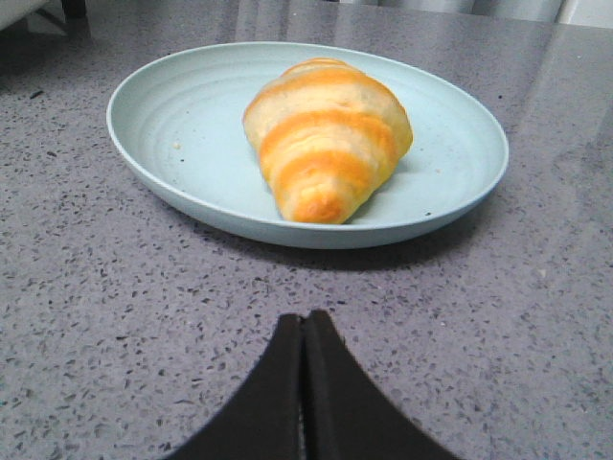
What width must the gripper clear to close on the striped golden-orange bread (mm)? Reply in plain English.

The real width of the striped golden-orange bread is roughly 76 mm.

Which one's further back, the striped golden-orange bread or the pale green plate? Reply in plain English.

Of the striped golden-orange bread and the pale green plate, the more remote from the camera is the pale green plate.

